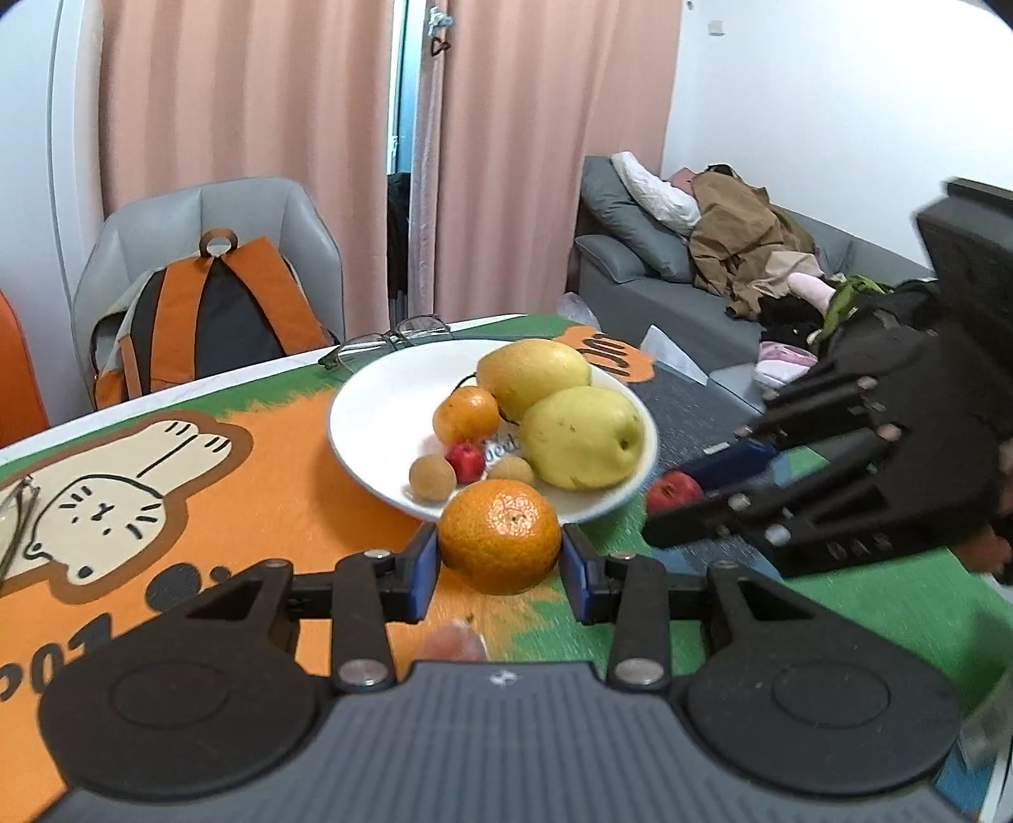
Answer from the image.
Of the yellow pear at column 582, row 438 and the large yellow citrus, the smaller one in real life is the large yellow citrus.
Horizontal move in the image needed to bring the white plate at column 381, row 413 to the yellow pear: right.
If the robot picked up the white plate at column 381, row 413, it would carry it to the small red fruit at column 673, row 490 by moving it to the right in the frame.
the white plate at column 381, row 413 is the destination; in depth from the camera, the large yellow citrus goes farther
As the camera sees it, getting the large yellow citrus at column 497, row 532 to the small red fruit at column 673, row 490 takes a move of 74 millimeters to the right, 4 millimeters up and 53 millimeters forward.
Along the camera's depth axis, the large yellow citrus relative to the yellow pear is closer.
